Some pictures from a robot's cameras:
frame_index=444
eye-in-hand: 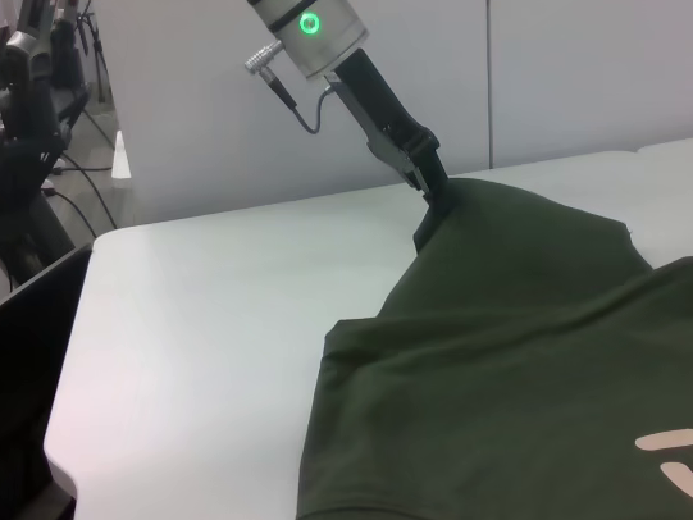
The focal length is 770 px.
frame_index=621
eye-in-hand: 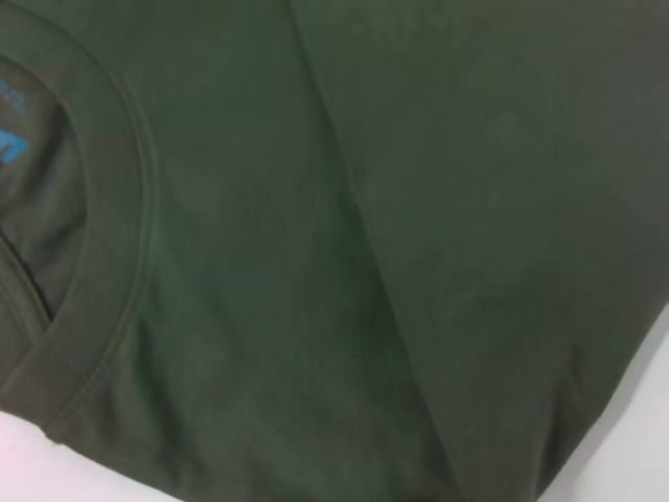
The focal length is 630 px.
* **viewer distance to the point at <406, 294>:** 220 mm
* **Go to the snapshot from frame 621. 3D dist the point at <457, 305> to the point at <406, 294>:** 18 mm
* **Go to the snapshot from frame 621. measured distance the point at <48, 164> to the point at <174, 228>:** 55 mm
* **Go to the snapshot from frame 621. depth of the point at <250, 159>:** 233 mm
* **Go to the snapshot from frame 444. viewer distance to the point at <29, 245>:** 1896 mm
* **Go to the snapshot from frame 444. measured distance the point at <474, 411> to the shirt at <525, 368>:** 54 mm
